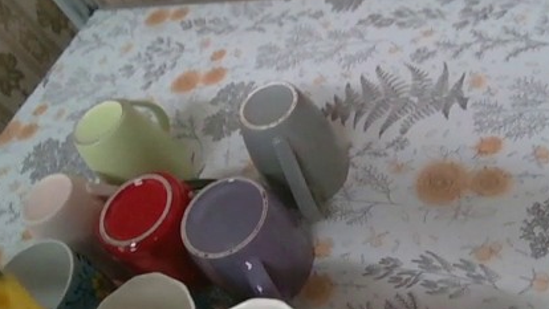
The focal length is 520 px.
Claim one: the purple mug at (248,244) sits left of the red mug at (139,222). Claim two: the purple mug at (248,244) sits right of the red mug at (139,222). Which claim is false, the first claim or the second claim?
the first claim
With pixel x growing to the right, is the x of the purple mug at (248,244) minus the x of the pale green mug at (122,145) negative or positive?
positive
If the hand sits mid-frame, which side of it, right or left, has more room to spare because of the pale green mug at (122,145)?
right
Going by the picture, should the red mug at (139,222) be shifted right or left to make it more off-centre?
left
